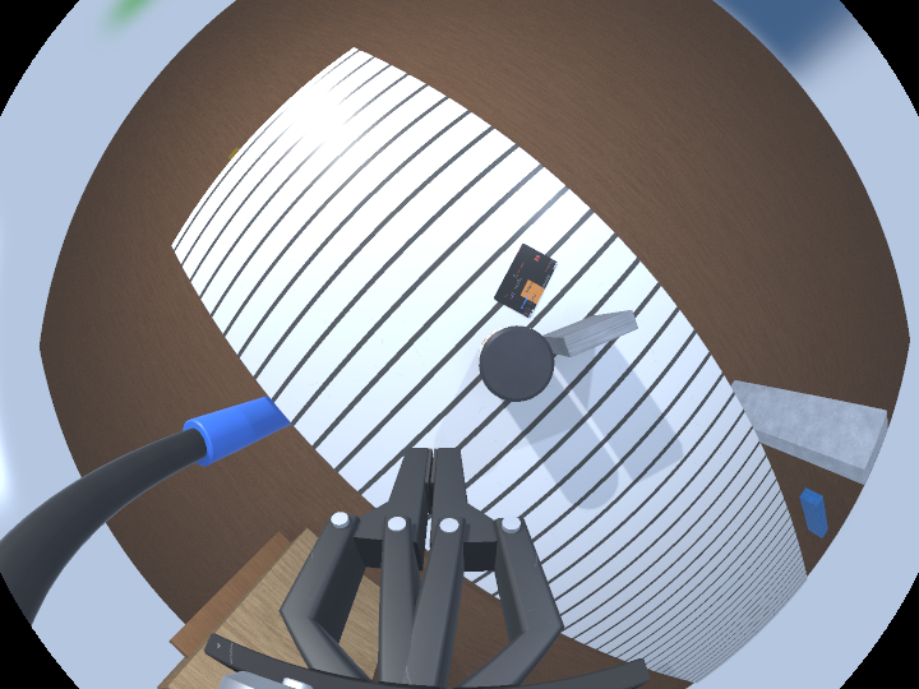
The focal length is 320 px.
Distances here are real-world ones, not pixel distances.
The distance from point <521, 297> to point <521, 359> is 131 millimetres.
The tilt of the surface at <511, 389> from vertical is 89 degrees.
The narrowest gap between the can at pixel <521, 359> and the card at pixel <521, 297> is 21 millimetres.
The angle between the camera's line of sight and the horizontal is 87 degrees.
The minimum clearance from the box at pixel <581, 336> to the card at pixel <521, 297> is 28 millimetres.
